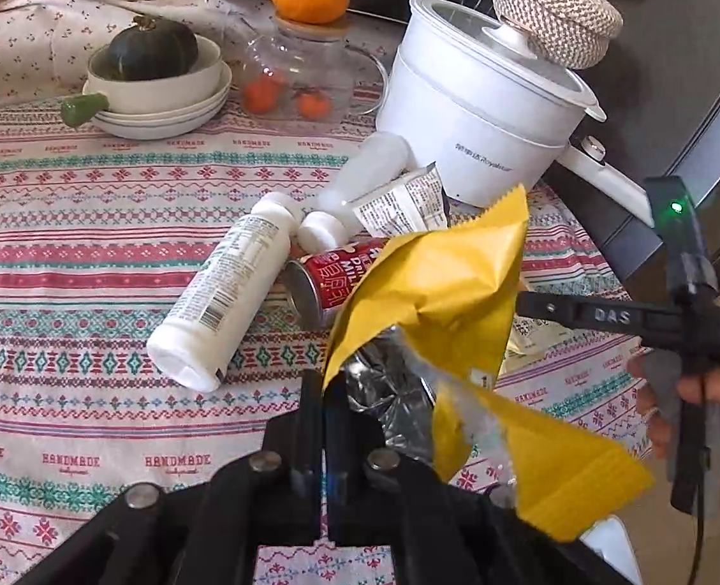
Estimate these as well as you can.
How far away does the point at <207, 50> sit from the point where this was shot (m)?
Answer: 0.358
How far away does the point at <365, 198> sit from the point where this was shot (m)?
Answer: 0.323
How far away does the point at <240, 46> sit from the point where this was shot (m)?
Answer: 0.377
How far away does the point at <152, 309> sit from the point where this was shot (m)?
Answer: 0.254
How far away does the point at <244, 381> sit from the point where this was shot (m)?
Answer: 0.250
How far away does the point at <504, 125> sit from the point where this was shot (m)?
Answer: 0.333
